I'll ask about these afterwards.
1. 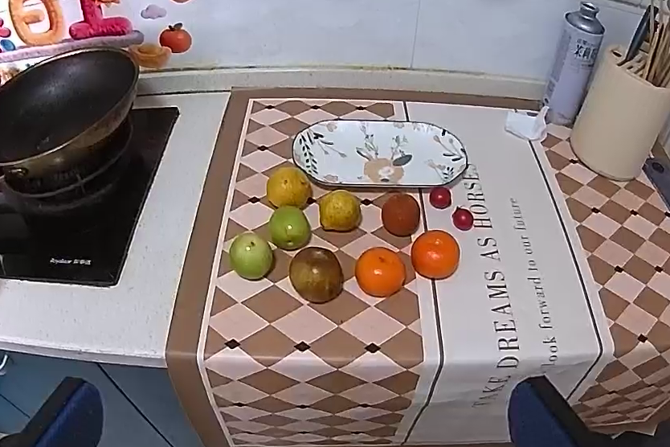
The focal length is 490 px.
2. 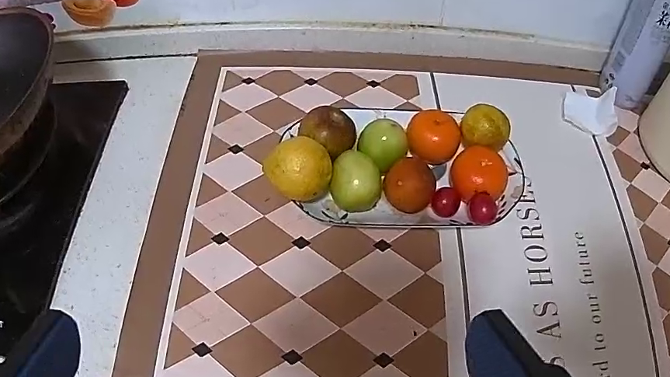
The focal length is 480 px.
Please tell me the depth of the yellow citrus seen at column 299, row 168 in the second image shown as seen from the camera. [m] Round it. 0.44
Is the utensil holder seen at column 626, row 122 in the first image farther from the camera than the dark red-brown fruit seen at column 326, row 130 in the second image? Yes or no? Yes.
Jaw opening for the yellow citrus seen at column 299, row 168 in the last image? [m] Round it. 0.06
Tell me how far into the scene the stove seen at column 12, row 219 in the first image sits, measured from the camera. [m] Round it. 0.72
